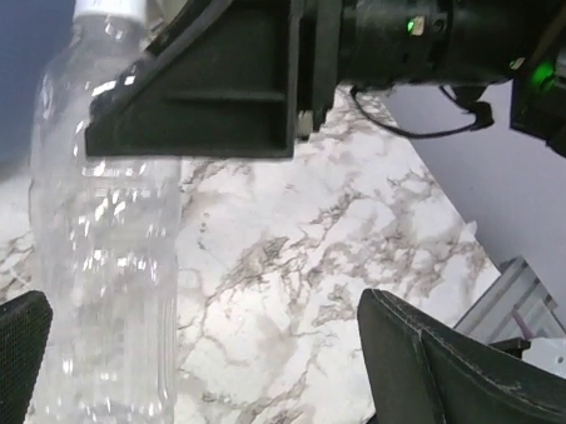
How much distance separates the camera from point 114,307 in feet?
0.80

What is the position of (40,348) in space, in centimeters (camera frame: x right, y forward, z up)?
(-6.4, 13.6, -3.6)

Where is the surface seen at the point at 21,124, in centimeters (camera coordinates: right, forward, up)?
(-19.5, 39.0, 6.6)

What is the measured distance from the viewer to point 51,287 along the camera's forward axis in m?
0.24

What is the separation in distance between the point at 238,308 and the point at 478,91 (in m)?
0.34

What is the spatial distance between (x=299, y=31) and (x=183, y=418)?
369mm

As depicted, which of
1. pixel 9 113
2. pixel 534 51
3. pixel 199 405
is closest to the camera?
pixel 534 51

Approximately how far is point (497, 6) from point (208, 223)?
37.5 centimetres

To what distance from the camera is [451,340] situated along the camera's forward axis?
106 millimetres

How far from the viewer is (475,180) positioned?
0.83 m

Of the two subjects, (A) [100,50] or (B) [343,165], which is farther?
(B) [343,165]

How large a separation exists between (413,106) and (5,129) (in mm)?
601

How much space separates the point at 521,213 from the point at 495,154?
0.09 meters

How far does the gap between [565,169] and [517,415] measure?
74.8 cm

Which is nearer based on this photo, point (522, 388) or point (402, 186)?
point (522, 388)

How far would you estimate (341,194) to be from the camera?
691 millimetres

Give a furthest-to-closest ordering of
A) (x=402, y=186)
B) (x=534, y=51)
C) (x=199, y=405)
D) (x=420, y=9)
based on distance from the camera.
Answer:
(x=402, y=186) → (x=199, y=405) → (x=534, y=51) → (x=420, y=9)

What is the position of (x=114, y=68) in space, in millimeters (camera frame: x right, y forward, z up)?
(-69, 219, 59)

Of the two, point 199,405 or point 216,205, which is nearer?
point 199,405

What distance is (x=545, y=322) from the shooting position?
0.81 meters

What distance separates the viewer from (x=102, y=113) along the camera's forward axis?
204mm

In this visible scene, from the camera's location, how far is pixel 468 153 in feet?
2.67

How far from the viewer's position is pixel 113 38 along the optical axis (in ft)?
0.73
